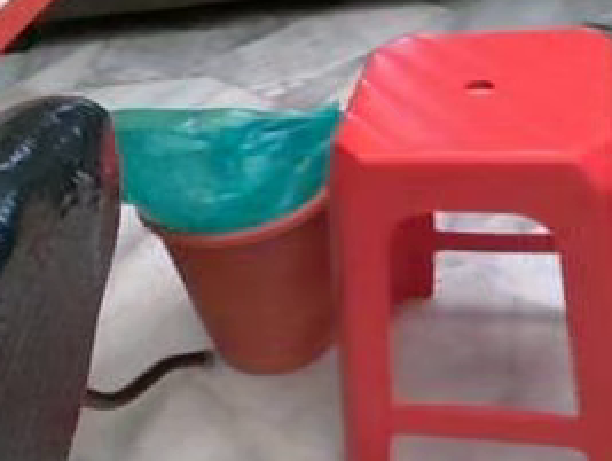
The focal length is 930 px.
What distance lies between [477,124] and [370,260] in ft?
0.525

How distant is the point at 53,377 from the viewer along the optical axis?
0.080m

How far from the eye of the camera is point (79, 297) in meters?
0.085

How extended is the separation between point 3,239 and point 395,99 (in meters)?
0.837

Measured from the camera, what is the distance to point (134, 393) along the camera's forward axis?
104.6 cm

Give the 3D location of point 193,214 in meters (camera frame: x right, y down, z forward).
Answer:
(-0.123, -0.019, 1.008)

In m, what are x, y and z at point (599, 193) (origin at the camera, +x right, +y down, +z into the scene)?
(0.247, -0.031, 0.771)

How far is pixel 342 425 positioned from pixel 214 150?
0.354 meters

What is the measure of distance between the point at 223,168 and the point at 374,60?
20.4 centimetres

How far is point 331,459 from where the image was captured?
1057mm

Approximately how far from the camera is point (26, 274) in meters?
0.070

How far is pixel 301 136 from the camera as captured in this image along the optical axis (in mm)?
1046

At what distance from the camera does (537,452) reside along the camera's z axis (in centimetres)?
100.7

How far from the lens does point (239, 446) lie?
3.603 feet

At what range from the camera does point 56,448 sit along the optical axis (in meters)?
0.082

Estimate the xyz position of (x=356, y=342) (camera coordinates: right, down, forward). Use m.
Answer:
(0.049, 0.108, 0.908)
